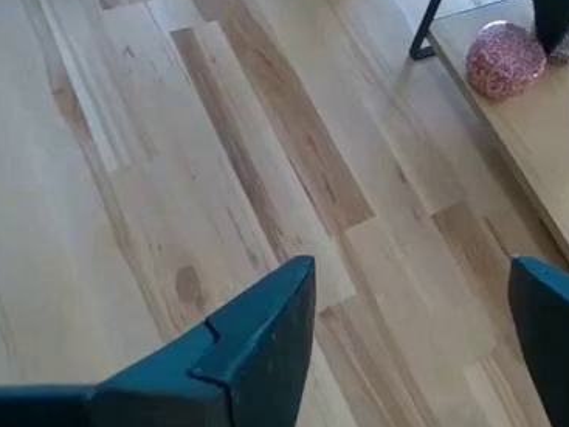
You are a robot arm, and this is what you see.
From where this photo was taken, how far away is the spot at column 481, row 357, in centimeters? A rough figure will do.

About 38 centimeters

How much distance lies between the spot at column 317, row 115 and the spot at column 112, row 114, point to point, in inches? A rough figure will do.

About 7 inches

